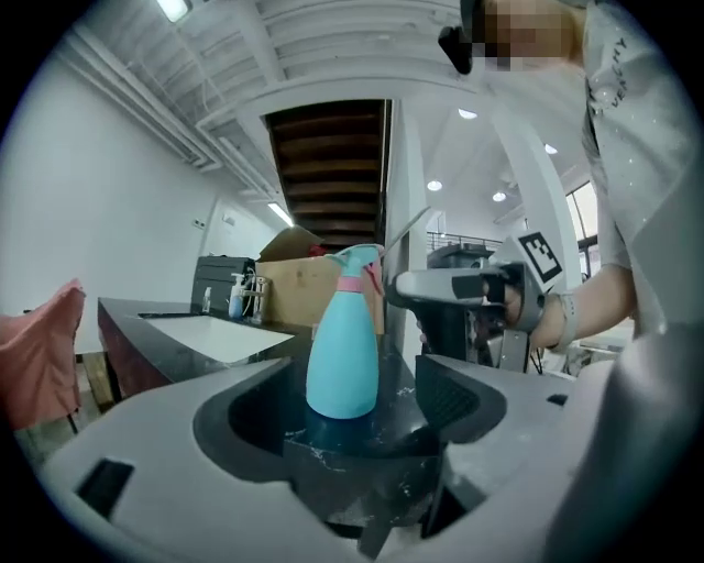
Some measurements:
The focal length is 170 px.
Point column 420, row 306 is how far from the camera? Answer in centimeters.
Point column 420, row 306 sits about 19.2 centimeters away.
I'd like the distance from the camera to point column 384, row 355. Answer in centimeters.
Approximately 37.3 centimeters.
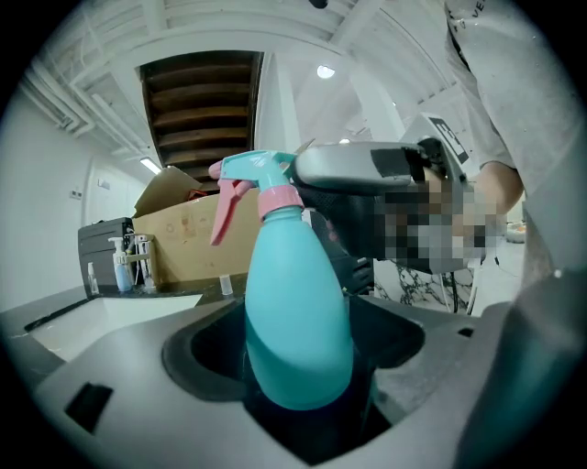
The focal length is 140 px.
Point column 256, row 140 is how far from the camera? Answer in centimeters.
Point column 256, row 140 sits about 178.9 centimeters away.
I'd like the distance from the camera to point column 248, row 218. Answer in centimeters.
Approximately 42.1 centimeters.
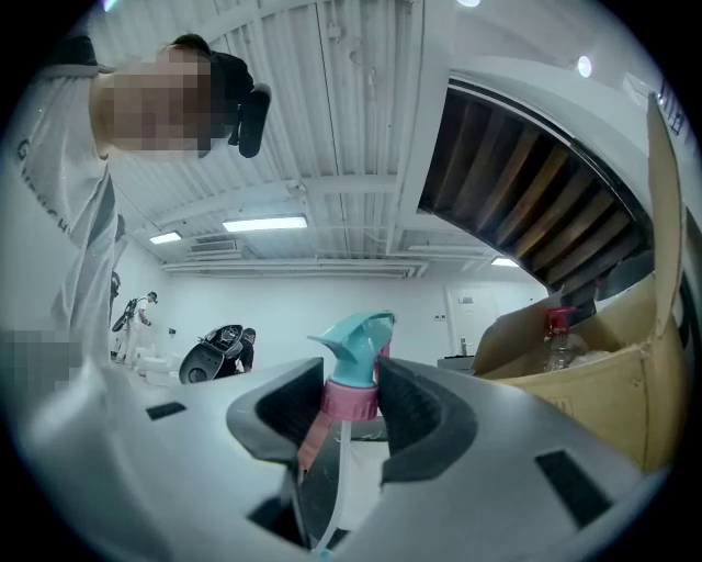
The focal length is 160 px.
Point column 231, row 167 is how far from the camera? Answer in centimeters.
Point column 231, row 167 sits about 142.0 centimeters away.
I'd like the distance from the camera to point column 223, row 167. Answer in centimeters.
Approximately 140.0 centimeters.
